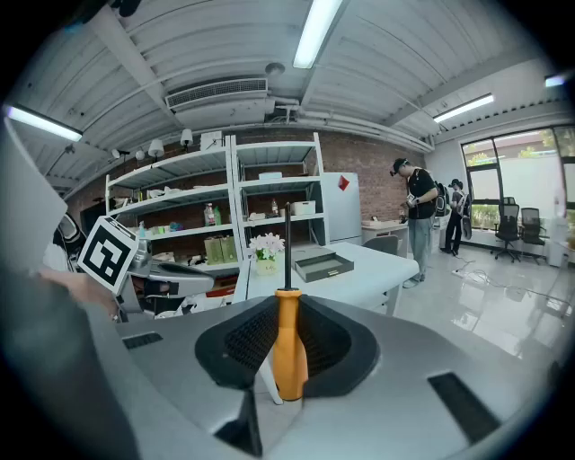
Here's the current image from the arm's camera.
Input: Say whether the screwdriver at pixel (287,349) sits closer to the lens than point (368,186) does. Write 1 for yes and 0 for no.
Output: 1
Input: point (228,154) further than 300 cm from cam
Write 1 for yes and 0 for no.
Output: 0
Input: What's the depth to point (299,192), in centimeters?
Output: 208.7 cm
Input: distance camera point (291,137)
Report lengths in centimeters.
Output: 201.7 cm
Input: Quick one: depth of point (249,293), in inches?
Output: 19.0 in
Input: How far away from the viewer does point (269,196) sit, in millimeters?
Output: 2019 mm
